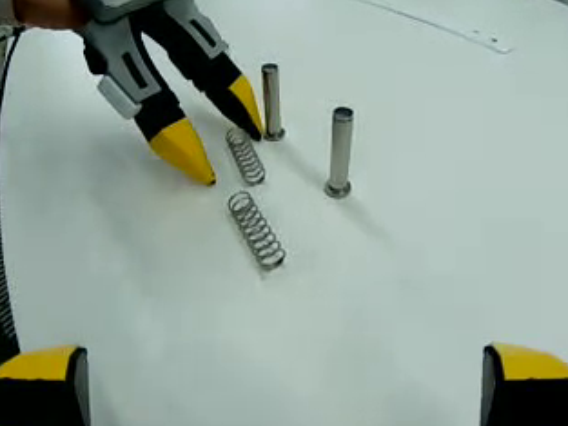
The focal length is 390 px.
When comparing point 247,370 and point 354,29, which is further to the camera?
point 354,29

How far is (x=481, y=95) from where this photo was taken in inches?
13.20

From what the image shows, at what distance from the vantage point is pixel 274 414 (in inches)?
5.99

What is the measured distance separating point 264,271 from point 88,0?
194 mm

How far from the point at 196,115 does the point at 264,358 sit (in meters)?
0.226

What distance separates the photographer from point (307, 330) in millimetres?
181

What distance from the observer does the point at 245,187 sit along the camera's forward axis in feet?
0.834

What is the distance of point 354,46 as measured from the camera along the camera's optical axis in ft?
1.380

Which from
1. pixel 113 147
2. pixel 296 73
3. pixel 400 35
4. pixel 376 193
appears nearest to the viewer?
pixel 376 193

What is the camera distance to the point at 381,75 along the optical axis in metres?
0.364

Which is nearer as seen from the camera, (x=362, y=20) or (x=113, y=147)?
(x=113, y=147)

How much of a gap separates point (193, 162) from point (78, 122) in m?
0.173

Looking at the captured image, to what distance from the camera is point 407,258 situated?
0.208 meters

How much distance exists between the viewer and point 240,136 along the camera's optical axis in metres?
0.280

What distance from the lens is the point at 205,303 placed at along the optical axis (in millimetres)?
193

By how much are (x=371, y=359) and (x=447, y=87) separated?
0.290 metres

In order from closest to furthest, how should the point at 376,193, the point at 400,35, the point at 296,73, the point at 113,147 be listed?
the point at 376,193 → the point at 113,147 → the point at 296,73 → the point at 400,35

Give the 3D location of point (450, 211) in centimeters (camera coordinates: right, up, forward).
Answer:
(10.7, -0.1, 23.0)

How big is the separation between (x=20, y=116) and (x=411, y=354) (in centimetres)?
43.4

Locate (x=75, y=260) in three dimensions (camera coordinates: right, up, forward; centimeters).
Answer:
(-13.0, -3.2, 21.3)

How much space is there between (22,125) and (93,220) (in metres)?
0.202

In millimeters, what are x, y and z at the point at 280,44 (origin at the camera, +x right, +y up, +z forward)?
(-5, 202, 429)
